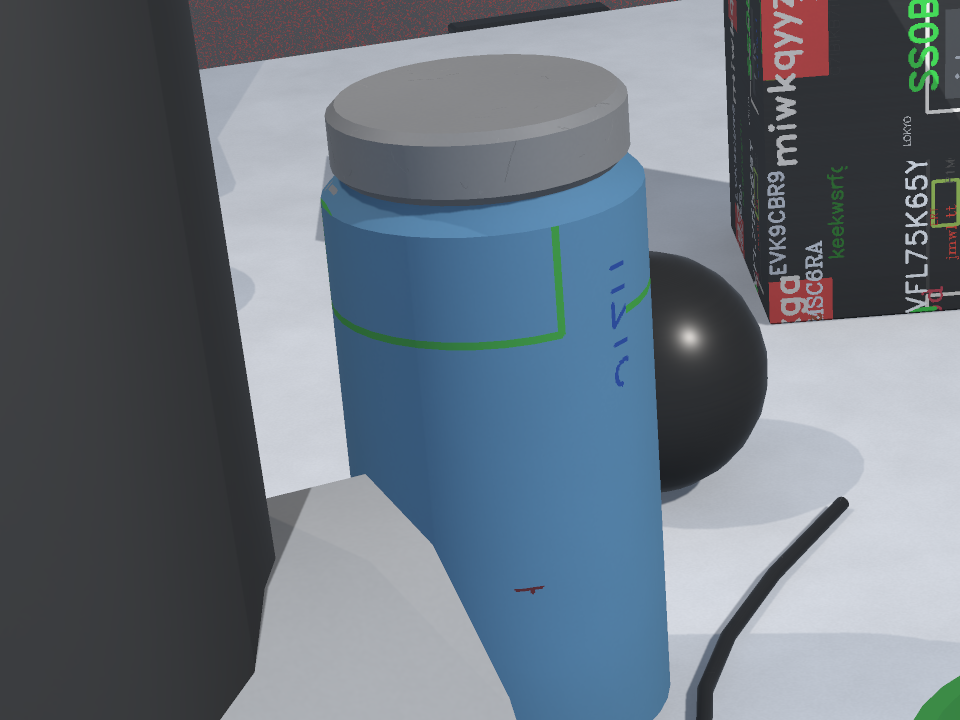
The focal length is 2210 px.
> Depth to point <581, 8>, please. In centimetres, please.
309.2
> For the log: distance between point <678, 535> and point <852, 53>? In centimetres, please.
18.5
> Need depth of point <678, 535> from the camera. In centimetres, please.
59.2
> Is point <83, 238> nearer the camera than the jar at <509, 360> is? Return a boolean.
true
